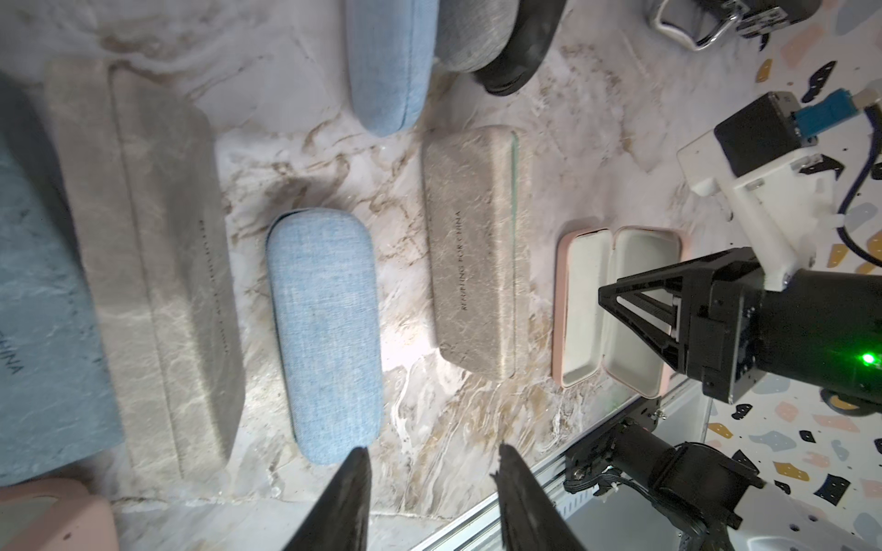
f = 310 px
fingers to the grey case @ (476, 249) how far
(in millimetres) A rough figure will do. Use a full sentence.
Measured at the fingertips, my distance to the grey case is 135 mm.
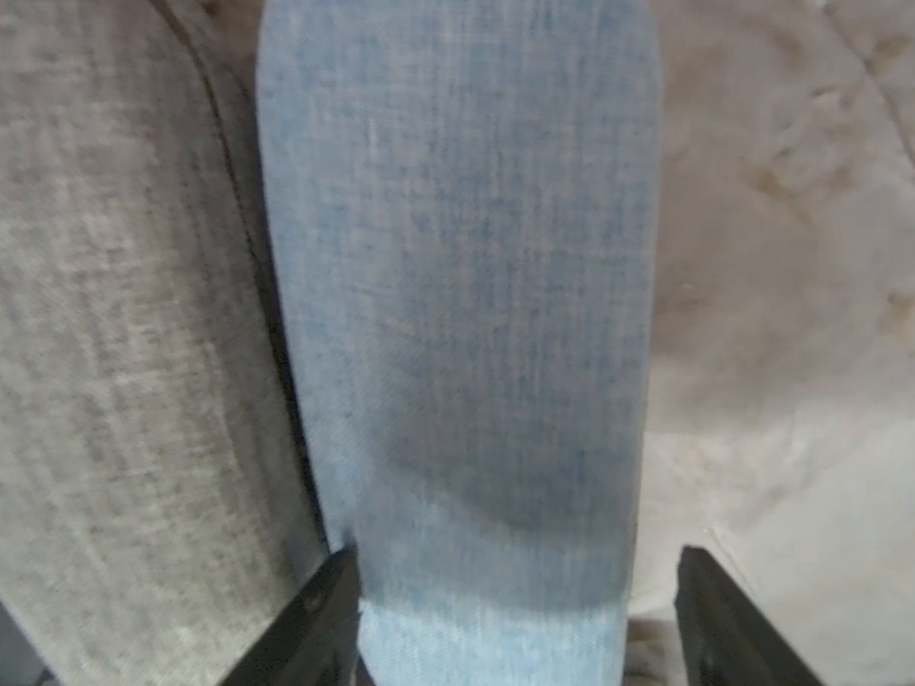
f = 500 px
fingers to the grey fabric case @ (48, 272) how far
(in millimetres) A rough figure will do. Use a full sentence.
Measured at the fingertips, my distance to the grey fabric case @ (48, 272) is 87 mm.
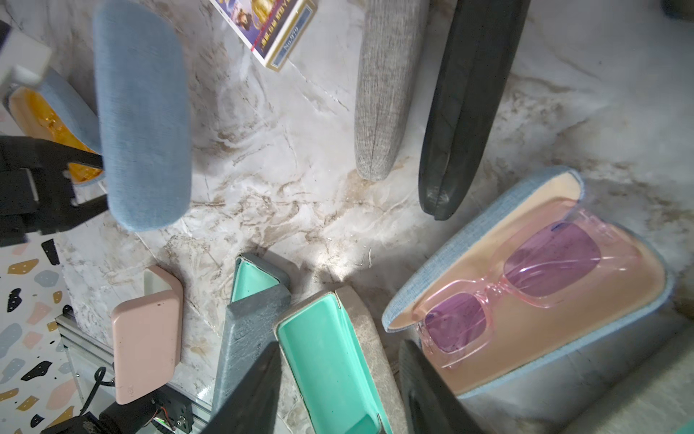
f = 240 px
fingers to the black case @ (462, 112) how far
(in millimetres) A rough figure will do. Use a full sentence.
Measured at the fingertips, my distance to the black case @ (462, 112) is 126 mm.
